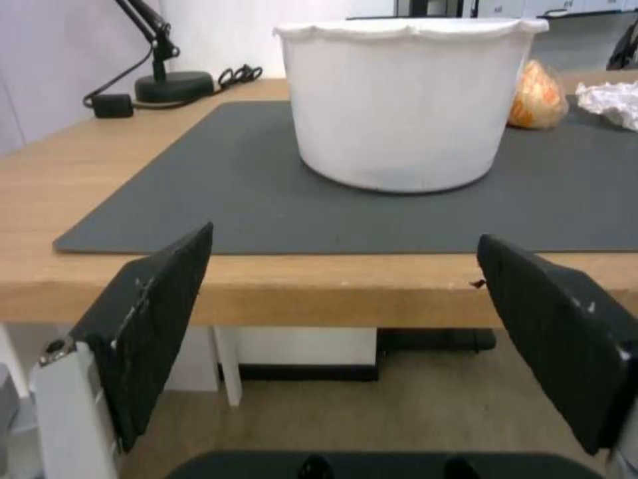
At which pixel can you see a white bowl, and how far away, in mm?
(406, 100), 210 mm

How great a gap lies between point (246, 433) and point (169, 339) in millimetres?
1004

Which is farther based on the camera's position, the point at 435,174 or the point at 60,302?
the point at 435,174

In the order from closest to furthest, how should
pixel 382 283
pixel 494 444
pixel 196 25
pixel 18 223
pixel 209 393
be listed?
pixel 382 283 → pixel 18 223 → pixel 196 25 → pixel 494 444 → pixel 209 393

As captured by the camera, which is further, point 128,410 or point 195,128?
point 195,128

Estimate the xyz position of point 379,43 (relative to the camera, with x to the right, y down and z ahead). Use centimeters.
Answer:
(3.8, -9.2, 20.0)

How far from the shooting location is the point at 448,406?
40.63 inches

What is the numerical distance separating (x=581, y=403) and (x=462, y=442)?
103.4 centimetres

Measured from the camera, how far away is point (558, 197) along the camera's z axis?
0.245m

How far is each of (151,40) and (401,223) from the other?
1.892ft

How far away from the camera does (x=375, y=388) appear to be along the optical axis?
1.084 m

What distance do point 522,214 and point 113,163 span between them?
37.0 cm

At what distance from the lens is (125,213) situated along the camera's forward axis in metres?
0.240

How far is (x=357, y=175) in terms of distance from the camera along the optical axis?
25.2cm

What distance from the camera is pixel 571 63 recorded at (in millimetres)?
2693

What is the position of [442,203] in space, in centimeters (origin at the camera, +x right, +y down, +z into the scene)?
(9.3, -2.1, 24.1)

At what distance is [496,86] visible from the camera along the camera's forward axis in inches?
8.61

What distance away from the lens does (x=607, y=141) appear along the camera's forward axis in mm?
339
